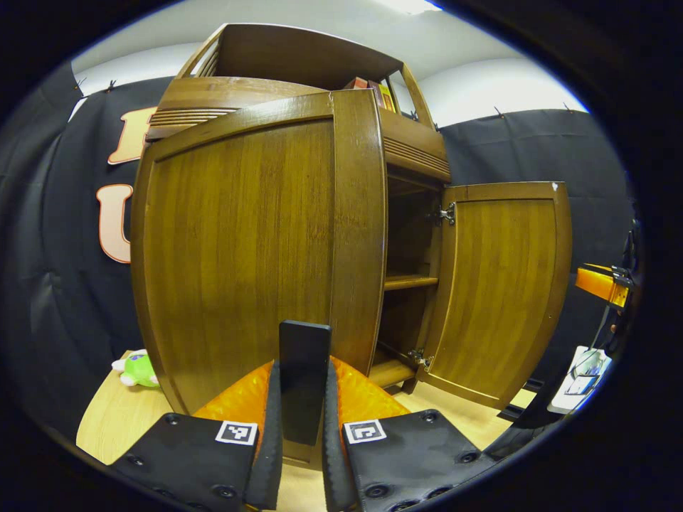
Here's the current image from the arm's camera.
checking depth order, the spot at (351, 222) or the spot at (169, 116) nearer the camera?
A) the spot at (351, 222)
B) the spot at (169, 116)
A)
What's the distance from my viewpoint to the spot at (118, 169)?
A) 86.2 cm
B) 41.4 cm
B)
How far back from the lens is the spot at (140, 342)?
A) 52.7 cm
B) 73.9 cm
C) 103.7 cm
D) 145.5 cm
A)
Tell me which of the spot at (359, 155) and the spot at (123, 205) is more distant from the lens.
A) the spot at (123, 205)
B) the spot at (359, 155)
A)
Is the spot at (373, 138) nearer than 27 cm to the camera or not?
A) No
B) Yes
B)
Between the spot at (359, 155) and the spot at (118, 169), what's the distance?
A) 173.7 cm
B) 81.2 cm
B)
